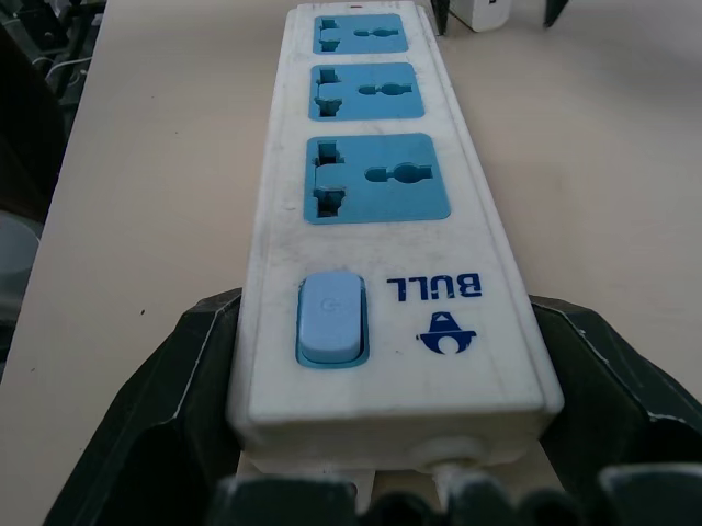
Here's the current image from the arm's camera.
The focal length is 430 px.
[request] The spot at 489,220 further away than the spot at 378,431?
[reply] Yes
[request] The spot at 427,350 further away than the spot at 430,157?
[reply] No
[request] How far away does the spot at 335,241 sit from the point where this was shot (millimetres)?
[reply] Maybe 87 mm.
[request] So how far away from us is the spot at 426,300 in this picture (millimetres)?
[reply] It's roughly 77 mm from the lens.
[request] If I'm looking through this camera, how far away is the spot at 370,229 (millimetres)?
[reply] I'd estimate 88 mm.
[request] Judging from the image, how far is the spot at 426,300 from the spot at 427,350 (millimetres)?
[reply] Straight line: 9 mm.
